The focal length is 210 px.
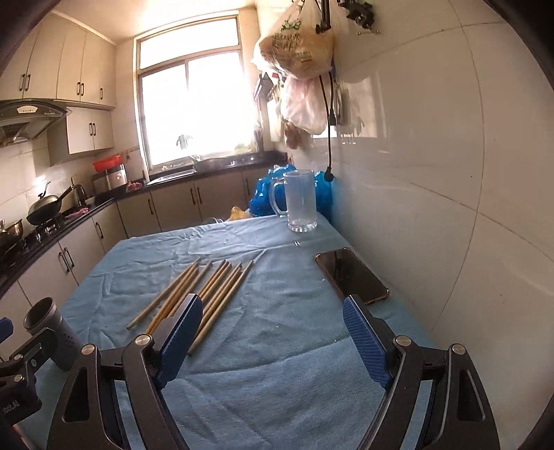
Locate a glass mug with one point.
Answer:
[301,200]

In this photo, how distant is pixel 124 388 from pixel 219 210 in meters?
1.482

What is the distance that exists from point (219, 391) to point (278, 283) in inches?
8.55

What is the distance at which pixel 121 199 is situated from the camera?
140.0 cm

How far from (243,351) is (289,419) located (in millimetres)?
112

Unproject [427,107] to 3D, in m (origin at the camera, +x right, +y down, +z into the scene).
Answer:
(0.274, -0.232, 0.245)

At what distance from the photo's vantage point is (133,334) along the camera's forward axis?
267 millimetres

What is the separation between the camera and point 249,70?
5.170ft

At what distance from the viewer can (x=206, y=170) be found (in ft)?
5.016

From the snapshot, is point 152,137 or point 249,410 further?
point 152,137

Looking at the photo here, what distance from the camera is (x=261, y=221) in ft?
2.109

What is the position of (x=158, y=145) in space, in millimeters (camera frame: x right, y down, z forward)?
(-1204, -983, 1849)

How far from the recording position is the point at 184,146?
164.8cm

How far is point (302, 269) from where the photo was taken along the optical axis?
402mm

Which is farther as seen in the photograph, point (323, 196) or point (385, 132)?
point (323, 196)

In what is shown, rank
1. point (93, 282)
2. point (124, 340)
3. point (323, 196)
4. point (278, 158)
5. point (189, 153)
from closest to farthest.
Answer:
point (124, 340), point (93, 282), point (323, 196), point (278, 158), point (189, 153)

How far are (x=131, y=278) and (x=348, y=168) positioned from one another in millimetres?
685

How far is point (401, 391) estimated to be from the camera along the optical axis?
0.045 meters

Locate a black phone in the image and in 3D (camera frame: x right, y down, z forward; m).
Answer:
(350,275), at (0.137, 0.065, 0.353)
